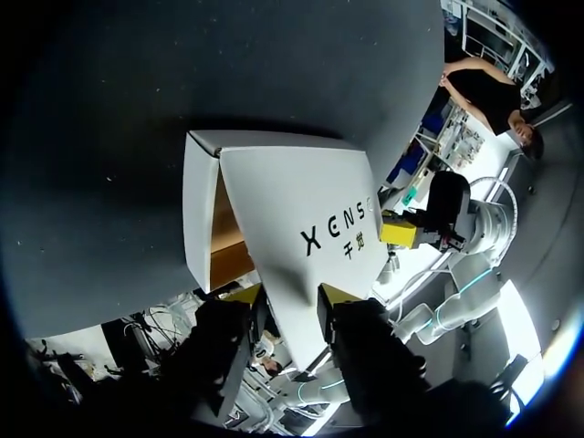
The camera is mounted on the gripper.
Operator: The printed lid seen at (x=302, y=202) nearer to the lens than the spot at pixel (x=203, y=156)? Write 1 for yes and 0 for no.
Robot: 0
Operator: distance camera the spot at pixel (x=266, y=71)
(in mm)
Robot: It's roughly 107 mm from the lens.
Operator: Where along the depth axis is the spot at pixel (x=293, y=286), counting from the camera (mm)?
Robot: About 109 mm.
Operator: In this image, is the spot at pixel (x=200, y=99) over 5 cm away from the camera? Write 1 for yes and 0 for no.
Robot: 1
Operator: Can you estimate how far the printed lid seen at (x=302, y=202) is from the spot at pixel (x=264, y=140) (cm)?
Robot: The distance is about 4.6 cm.
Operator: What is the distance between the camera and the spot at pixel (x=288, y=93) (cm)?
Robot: Roughly 13.4 cm.
